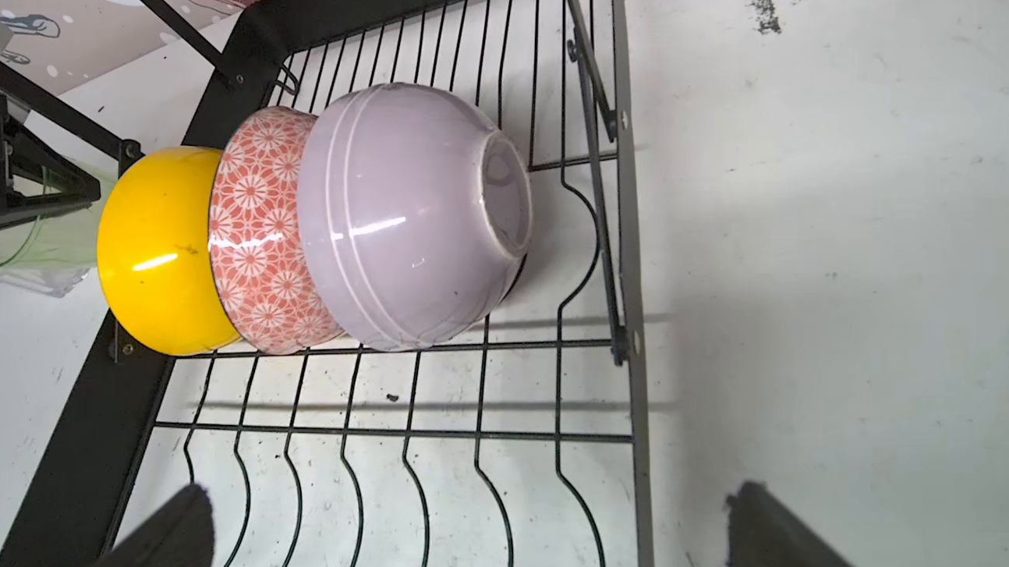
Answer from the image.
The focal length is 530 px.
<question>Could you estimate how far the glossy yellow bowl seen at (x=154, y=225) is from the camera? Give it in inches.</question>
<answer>9.9</answer>
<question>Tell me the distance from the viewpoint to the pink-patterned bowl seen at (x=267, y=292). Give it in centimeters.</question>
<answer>22.2</answer>
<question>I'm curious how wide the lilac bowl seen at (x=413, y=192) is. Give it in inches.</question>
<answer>3.8</answer>
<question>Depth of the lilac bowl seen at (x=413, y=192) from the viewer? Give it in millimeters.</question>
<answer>193</answer>
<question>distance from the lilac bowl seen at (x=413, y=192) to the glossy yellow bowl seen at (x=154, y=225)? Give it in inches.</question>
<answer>5.7</answer>
